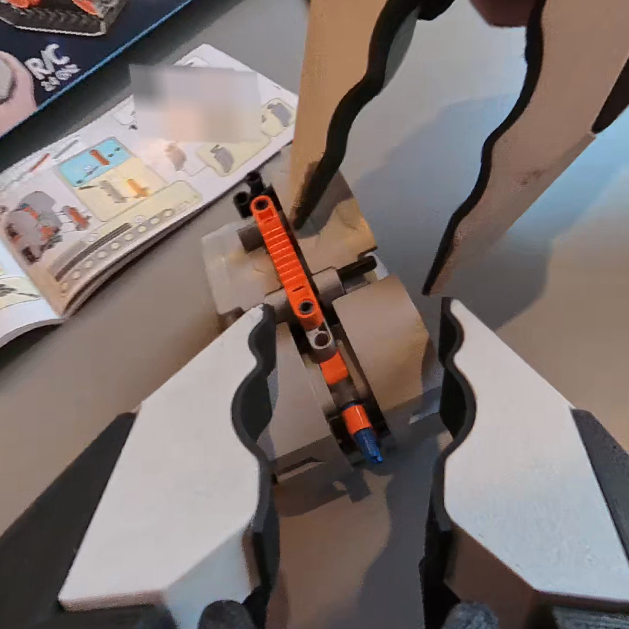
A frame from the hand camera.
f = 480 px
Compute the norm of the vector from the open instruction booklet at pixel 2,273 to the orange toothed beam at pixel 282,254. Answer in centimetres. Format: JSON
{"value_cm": 19.1}

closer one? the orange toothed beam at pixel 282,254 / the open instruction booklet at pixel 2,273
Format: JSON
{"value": "orange toothed beam"}

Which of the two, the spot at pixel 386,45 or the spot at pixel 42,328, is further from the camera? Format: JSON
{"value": "spot at pixel 42,328"}

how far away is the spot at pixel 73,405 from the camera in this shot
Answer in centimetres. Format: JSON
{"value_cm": 23.6}

